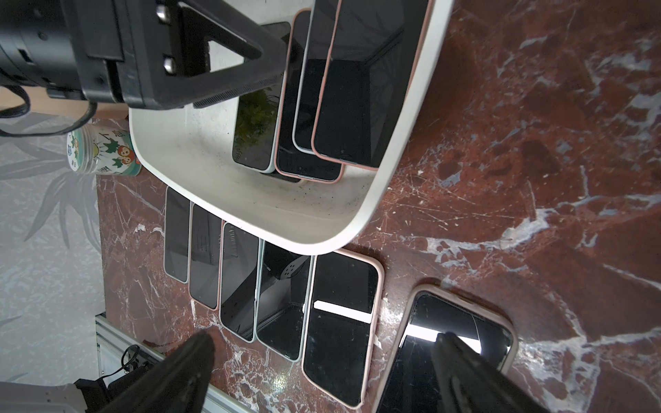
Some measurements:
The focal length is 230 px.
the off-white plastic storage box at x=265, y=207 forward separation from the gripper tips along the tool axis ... 16.2 centimetres
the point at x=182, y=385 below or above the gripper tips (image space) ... Below
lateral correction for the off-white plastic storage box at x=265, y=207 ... Left
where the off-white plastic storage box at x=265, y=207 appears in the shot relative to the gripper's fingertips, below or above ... Above
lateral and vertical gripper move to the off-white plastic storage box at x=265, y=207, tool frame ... Left: 6.4 centimetres, down: 2.4 centimetres
